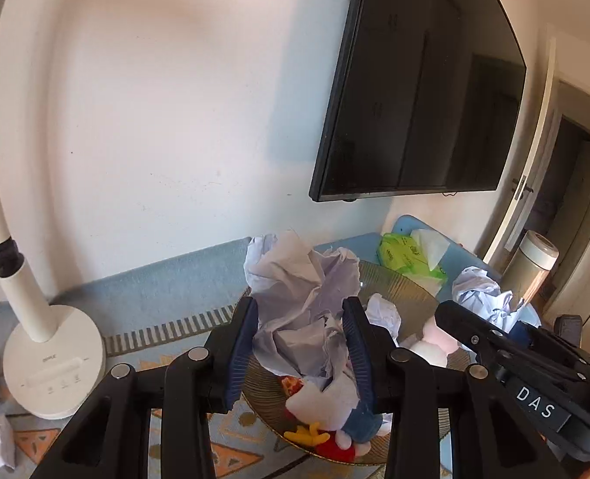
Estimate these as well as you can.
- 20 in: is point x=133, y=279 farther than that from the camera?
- no
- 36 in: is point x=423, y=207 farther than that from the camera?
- no
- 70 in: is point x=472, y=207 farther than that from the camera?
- no
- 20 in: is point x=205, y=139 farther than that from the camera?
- no
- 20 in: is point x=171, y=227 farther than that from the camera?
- no
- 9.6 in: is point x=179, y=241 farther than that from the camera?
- yes
